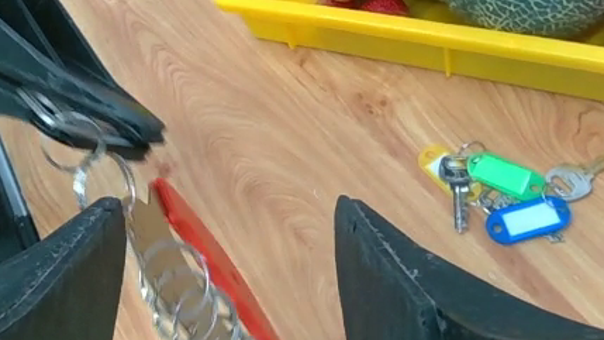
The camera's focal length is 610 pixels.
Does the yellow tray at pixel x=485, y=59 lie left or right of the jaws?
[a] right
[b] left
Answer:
a
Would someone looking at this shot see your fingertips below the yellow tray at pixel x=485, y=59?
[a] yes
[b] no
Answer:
a
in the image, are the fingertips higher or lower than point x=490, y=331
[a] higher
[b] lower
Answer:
a
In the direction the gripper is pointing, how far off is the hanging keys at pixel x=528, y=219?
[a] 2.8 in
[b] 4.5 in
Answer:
b
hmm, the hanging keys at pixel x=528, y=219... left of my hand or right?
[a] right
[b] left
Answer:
a
